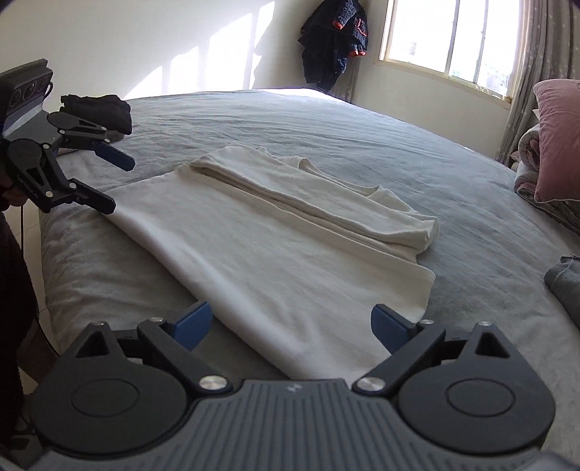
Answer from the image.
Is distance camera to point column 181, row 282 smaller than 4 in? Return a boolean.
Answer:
False
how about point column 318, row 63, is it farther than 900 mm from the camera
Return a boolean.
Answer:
True
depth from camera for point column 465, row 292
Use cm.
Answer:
24.4 cm
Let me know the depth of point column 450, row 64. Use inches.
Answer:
73.9 in
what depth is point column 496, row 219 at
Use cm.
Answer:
43.4 cm
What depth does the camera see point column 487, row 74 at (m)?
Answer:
1.697 m
